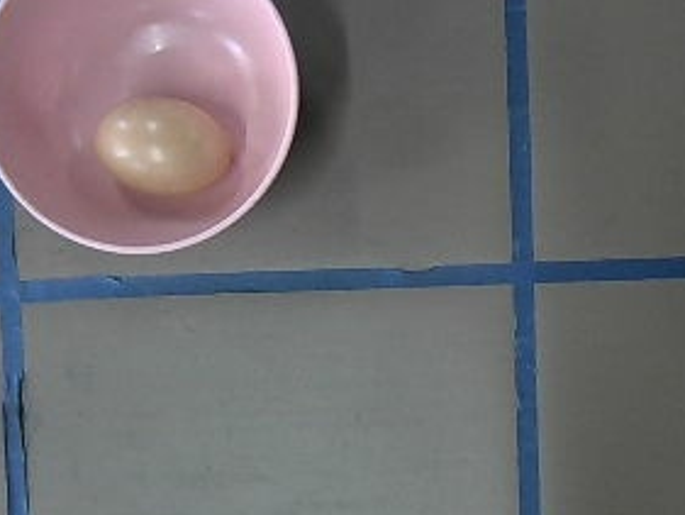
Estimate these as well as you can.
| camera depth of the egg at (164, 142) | 20 in. |
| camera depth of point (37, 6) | 20 in. |
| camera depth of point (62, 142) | 21 in. |
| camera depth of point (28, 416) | 22 in. |
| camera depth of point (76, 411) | 22 in. |
